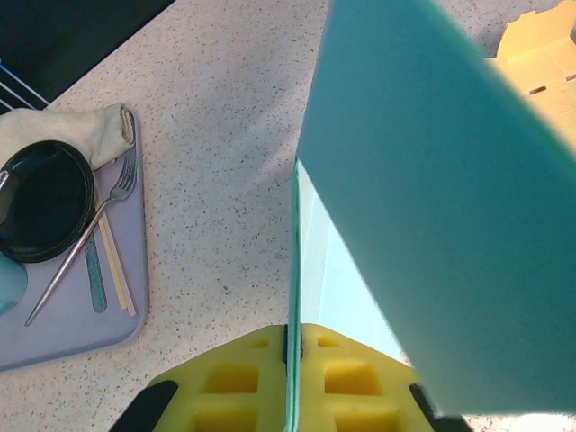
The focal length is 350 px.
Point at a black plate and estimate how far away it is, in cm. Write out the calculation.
Pixel: (47, 195)
Edges: (47, 141), (47, 259)
Span in pixels = 259 − 141 = 118 px
Actual span ≈ 14.7 cm
Depth = focal length × actual span / span in pixels = 350 × 14.7 / 118 = 43.6 cm
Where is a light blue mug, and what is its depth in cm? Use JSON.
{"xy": [13, 274], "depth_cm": 38.9}
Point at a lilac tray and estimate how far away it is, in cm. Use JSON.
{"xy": [67, 328], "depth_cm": 37.7}
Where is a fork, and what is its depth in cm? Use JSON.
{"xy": [122, 188], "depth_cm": 42.4}
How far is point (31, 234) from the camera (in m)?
0.411
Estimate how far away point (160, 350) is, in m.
0.355
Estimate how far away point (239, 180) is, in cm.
40.7
